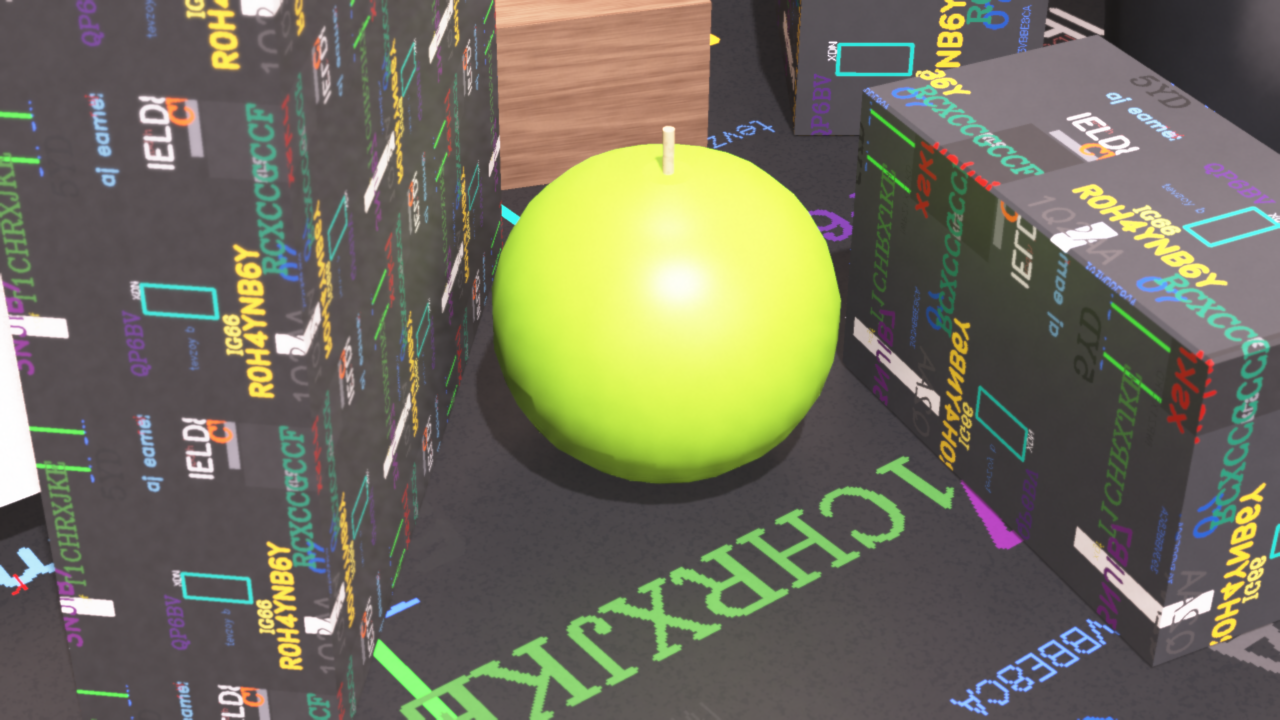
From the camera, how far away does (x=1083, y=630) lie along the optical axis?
446 millimetres

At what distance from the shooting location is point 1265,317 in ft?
1.33

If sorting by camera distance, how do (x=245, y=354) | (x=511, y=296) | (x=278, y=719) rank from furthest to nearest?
(x=511, y=296), (x=278, y=719), (x=245, y=354)

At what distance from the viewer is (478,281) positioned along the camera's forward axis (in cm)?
53.2

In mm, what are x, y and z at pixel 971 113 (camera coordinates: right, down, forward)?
(72, -54, 473)

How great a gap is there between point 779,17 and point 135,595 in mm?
340

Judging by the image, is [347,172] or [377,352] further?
[377,352]

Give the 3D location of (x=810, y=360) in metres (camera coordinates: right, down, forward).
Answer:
(0.036, 0.000, 0.458)

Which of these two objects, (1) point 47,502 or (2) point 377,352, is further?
(2) point 377,352

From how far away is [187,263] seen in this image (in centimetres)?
35.5

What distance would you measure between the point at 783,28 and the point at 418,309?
0.24 metres

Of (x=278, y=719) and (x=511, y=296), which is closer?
(x=278, y=719)

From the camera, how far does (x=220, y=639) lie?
401mm

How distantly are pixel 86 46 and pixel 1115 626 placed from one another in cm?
23.6

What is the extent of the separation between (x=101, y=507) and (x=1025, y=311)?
0.19 meters

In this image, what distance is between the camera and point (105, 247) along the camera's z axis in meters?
0.35

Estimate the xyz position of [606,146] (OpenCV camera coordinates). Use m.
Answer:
(-0.009, -0.058, 0.595)

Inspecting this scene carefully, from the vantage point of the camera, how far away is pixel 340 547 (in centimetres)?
40.0

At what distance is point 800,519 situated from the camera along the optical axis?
47.5 centimetres

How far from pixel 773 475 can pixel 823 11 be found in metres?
0.17

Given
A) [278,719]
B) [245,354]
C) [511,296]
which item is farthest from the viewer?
[511,296]

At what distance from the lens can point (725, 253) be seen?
0.45 meters

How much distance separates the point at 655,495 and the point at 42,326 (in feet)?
0.53
